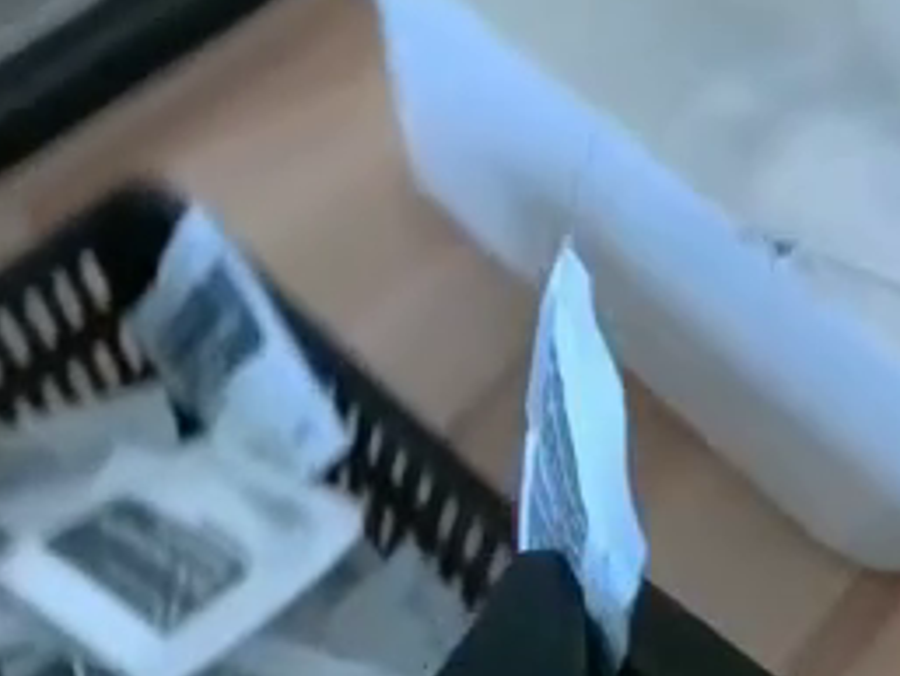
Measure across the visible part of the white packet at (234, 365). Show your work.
Real span ≈ 5.5 cm
Endpoints: (161, 252), (305, 475)
Apparent span = √((305 − 161)² + (475 − 252)²) = 265 px
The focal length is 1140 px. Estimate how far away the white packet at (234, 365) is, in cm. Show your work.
Depth = focal length × real span / apparent span = 1140 × 5.5 / 265 = 23.7 cm
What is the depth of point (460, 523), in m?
0.219
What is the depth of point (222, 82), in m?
0.317
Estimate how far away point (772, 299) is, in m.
0.209
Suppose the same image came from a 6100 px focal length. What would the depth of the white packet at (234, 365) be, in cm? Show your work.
Depth = focal length × real span / apparent span = 6100 × 5.5 / 265 = 126.6 cm
